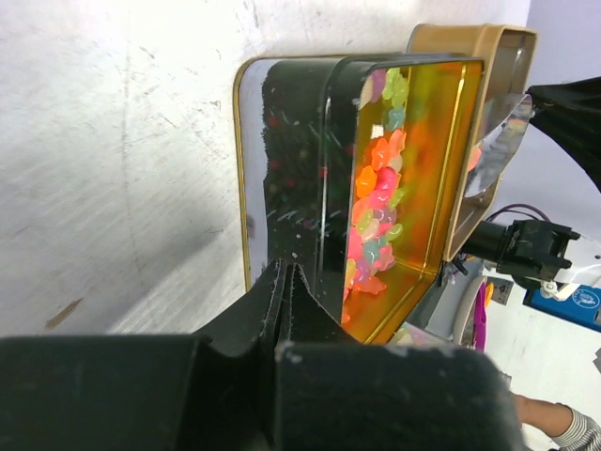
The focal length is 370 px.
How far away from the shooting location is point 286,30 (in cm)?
16.1

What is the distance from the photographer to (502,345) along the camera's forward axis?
2.415 meters

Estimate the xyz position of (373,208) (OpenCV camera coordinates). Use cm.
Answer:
(5.3, -1.5, 26.1)

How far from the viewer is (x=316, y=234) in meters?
0.145

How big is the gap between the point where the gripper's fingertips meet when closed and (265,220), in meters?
0.026

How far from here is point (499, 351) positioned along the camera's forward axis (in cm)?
239.5

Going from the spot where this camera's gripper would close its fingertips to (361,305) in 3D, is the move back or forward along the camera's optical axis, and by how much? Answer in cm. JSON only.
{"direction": "forward", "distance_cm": 12.3}

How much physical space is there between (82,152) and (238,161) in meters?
0.064

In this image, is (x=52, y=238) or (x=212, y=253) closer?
(x=52, y=238)

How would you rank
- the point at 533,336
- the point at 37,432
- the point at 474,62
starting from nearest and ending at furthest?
1. the point at 37,432
2. the point at 474,62
3. the point at 533,336

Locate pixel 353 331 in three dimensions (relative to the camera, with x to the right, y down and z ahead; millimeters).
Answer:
(37, 68, 249)

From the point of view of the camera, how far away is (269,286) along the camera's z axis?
0.114 metres

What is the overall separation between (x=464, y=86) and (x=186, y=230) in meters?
0.205

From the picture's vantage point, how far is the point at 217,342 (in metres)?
0.072

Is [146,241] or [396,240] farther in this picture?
[396,240]

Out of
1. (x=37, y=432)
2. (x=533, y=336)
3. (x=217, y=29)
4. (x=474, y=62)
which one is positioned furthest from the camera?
(x=533, y=336)

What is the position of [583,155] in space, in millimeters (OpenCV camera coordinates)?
(240, -62, 307)

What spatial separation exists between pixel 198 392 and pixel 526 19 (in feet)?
2.386

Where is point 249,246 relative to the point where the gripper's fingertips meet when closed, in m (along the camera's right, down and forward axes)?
(-0.018, -0.009, 0.026)

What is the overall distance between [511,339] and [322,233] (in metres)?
2.775

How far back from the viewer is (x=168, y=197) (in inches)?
5.37

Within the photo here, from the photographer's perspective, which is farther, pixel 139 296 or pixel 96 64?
pixel 139 296

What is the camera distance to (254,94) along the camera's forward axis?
0.139 meters

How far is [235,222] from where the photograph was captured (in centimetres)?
17.0

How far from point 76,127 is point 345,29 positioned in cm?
14.8

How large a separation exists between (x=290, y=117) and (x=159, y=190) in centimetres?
5.4

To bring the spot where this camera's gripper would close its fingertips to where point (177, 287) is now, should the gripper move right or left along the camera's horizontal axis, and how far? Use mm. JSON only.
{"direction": "left", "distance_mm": 45}
